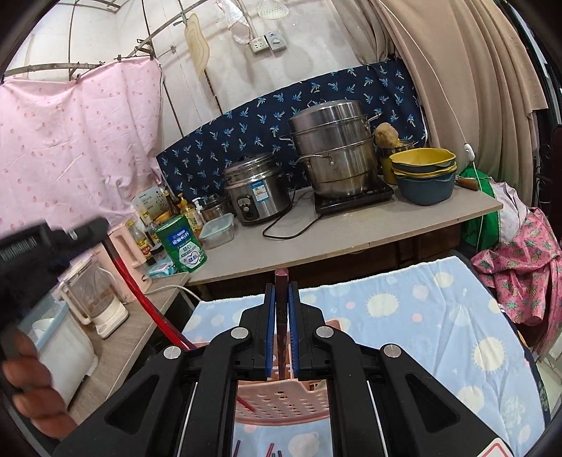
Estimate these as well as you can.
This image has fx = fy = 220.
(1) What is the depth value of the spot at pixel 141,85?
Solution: Depth: 81.1 cm.
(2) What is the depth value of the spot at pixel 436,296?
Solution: Depth: 32.6 cm.
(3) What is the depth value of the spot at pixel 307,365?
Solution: Depth: 6.5 cm.
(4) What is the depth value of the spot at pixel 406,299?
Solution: Depth: 35.3 cm.
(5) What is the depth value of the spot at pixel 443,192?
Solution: Depth: 52.9 cm.
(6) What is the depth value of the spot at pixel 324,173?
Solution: Depth: 69.0 cm.
